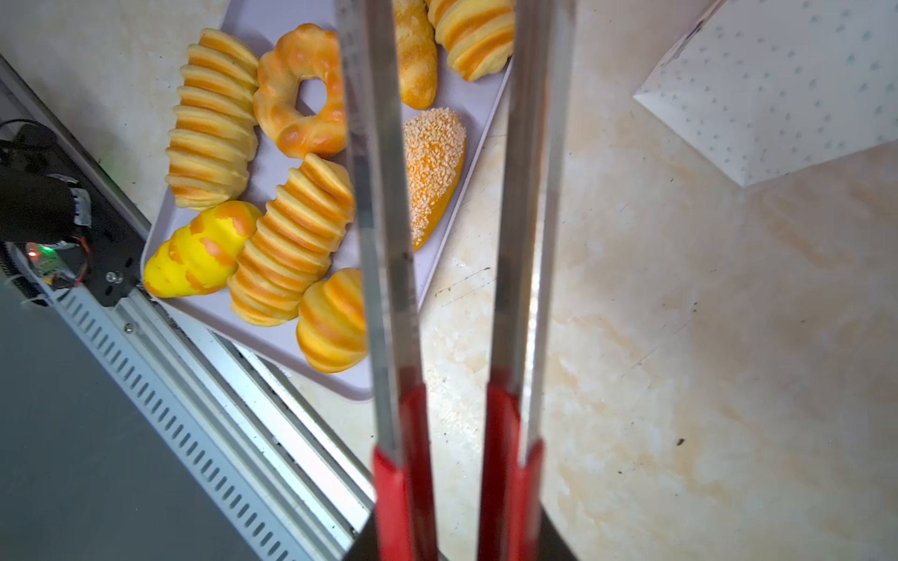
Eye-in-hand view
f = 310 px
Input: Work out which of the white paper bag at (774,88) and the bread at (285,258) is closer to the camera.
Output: the white paper bag
